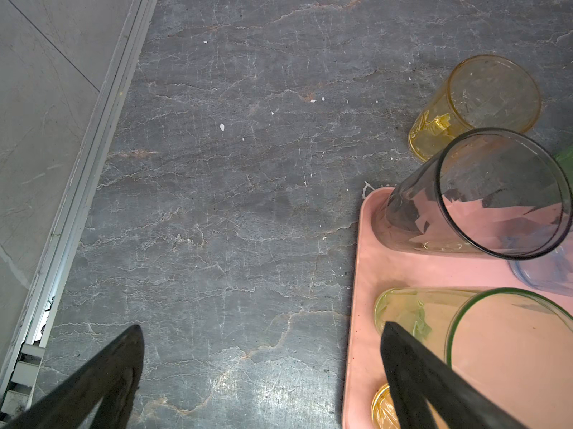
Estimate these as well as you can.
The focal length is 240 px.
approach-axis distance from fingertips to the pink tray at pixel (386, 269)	15.5 centimeters
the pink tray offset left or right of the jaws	Right by 14.5 centimeters
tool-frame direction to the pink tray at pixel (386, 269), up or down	Down
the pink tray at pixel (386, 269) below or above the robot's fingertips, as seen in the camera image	Above
